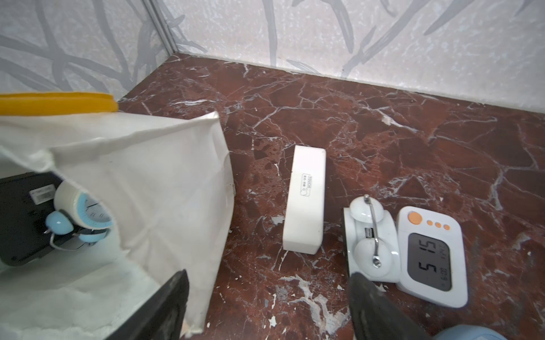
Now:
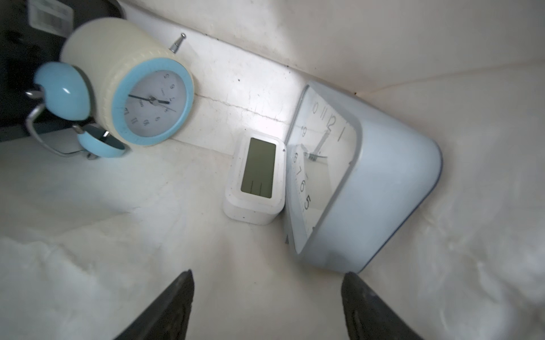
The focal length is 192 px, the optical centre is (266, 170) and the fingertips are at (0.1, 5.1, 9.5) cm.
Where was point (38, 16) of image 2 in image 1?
[38, 198]
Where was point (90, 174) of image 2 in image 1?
[93, 252]
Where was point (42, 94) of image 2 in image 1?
[50, 229]
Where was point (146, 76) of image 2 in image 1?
[87, 196]
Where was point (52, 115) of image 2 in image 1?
[59, 235]
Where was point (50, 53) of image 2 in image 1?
[50, 209]
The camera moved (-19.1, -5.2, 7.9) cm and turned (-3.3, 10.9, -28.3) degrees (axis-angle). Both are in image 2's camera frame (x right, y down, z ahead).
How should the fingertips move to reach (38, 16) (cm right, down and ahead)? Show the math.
Match in image 1: (38, 198)
Lens distortion: small
With the camera's turn undone = (38, 198) rotated by (3.3, -10.9, 28.3) degrees = (-57, 36)
Disparity in x = -57 - 38 = -95 px
Pixels from centre = -57 - 266 = -323 px
Depth = (focal length * move right - pixels from centre * move ahead) / disparity = (192 * (-19.1) - (-323) * 7.9) / (-95) = (-3667.2 - (-2551.7)) / (-95) = -1115.5 / (-95) = 11.7 cm
Right of the camera ≈ -14.0 cm
Down from the camera ≈ -8.8 cm
From the fingertips = (right, down, depth) - fingertips = (-14.0, -8.8, 11.7) - (0.1, 5.1, 9.5) = (-14.1, -13.9, 2.2) cm
Between the fingers? no
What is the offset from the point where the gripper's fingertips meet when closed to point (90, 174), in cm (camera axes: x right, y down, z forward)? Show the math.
Match in image 1: (93, 252)
Lens distortion: small
With the camera's turn undone = (93, 252) rotated by (3.3, -10.9, 28.3) degrees = (-7, 136)
Disparity in x = -7 - 90 = -97 px
Pixels from centre = -7 - 266 = -273 px
Depth = (focal length * move right - pixels from centre * move ahead) / disparity = (192 * (-19.1) - (-273) * 7.9) / (-97) = (-3667.2 - (-2156.7)) / (-97) = -1510.5 / (-97) = 15.6 cm
Right of the camera = (x - centre x) * depth / focal length = (90 - 266) * 15.6 / 192 = -14.3 cm
Down from the camera = (y - centre y) * depth / focal length = (174 - 170) * 15.6 / 192 = 0.3 cm
From the fingertips = (right, down, depth) - fingertips = (-14.3, 0.3, 15.6) - (0.1, 5.1, 9.5) = (-14.4, -4.8, 6.1) cm
Between the fingers? no
